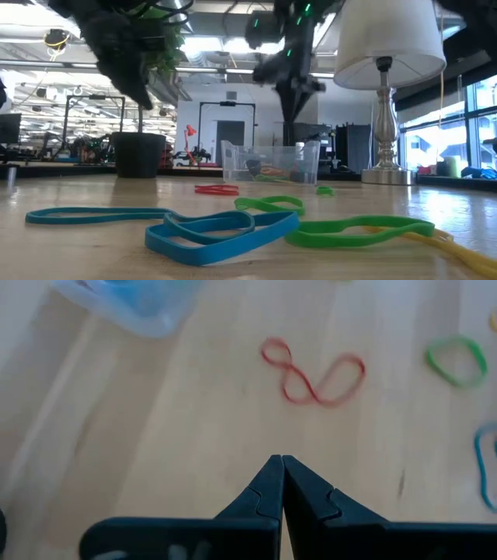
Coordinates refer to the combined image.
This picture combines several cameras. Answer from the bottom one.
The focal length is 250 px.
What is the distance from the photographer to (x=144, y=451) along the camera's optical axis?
21.7cm

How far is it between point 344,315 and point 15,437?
13.06 inches

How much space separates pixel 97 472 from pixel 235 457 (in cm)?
11.7

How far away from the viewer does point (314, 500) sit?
0.067m

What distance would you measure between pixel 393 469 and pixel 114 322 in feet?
0.987

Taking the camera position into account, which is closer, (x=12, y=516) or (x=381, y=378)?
(x=12, y=516)

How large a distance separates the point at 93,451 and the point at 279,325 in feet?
0.693

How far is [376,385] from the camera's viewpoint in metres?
0.249

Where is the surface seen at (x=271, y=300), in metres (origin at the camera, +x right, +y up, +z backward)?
(0.022, 0.130, -0.265)

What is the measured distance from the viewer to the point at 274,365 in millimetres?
246

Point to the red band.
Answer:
(307,383)

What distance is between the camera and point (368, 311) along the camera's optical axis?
0.270 m

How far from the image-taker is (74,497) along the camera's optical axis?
0.205 m

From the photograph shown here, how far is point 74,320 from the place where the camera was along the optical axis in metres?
0.243

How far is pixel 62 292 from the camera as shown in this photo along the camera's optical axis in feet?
0.817

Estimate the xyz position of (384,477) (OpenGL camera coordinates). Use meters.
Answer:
(0.121, -0.050, -0.227)

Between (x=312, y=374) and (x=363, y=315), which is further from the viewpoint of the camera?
(x=363, y=315)

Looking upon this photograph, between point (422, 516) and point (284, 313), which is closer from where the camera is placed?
point (422, 516)
